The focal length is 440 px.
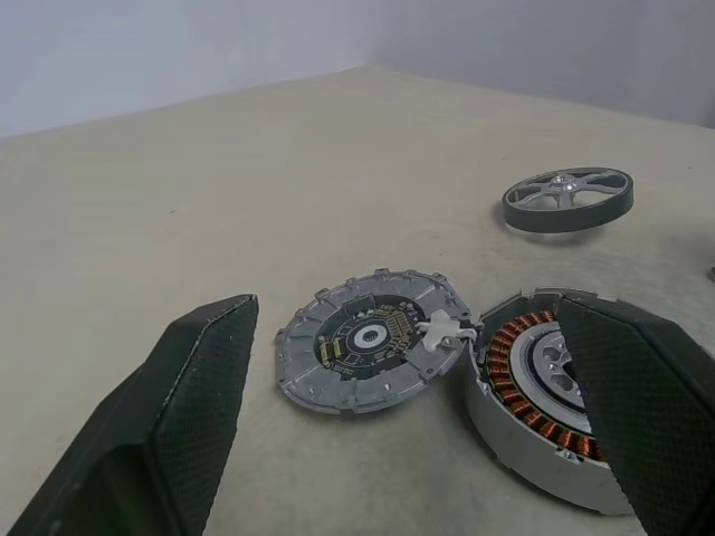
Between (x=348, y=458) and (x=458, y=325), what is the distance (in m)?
0.067

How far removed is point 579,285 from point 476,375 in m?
0.110

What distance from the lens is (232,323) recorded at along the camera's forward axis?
8.6cm

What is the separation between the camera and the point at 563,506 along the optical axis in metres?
0.140

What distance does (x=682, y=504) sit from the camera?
0.064 metres

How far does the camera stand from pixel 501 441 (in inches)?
5.75

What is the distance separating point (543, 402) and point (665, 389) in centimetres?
8.4

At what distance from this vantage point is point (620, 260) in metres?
0.251

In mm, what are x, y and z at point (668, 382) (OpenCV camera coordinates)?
(46, 16, 64)

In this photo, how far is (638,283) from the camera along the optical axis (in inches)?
9.11

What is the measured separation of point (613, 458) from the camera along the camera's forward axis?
7.9 centimetres

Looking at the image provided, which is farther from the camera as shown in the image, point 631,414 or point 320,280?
point 320,280

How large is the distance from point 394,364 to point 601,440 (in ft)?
0.318

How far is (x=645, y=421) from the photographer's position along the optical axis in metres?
0.069

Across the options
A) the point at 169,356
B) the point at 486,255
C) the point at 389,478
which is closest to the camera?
the point at 169,356

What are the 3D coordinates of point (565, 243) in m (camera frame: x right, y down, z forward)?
(0.129, -0.017, 0.271)

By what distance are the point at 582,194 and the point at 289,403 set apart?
0.231 metres

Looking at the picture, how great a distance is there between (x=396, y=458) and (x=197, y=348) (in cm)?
11.0

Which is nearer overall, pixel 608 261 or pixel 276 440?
pixel 276 440

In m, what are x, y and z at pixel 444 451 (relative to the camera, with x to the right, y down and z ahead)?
(0.031, 0.065, 0.158)

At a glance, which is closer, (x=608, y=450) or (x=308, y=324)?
(x=608, y=450)

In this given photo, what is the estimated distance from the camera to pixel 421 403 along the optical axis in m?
0.176

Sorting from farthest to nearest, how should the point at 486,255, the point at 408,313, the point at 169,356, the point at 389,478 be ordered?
the point at 486,255 > the point at 408,313 > the point at 389,478 > the point at 169,356
